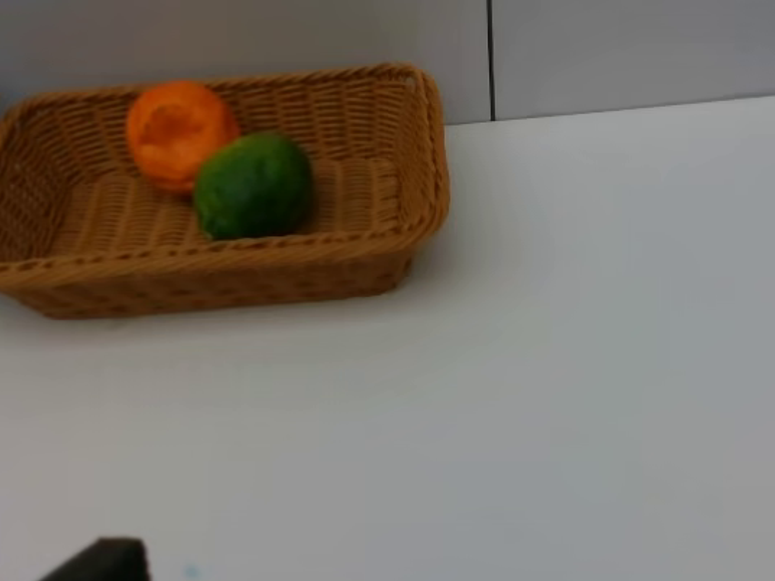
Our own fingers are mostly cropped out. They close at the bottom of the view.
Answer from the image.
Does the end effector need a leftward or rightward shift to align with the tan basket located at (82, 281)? Left.
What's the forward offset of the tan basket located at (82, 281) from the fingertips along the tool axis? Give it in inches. Approx. 14 in.
